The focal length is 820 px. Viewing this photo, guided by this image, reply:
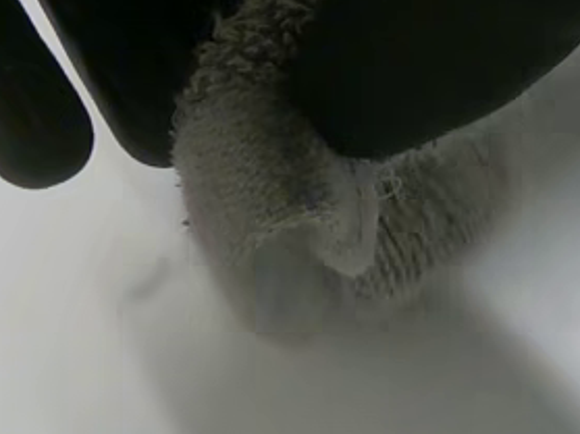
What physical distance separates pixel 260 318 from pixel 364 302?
0.031 m

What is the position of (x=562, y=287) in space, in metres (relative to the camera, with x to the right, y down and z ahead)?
(0.068, 0.017, 0.208)

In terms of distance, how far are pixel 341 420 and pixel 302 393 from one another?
0.048 ft

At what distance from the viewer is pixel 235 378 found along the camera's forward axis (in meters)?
0.237

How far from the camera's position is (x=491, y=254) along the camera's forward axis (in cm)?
22.0

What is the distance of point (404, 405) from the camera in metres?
0.210

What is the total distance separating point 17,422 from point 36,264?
60 millimetres

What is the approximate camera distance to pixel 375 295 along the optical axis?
0.738ft

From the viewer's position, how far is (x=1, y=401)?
273 millimetres

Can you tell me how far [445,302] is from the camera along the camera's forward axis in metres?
0.220

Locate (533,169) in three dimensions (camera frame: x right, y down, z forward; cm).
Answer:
(6.6, -1.3, 22.5)

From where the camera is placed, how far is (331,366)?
225 millimetres

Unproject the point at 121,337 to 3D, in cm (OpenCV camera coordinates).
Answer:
(-5.4, 3.9, 26.3)

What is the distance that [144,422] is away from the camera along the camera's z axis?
243 millimetres

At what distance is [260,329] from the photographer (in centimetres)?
23.9
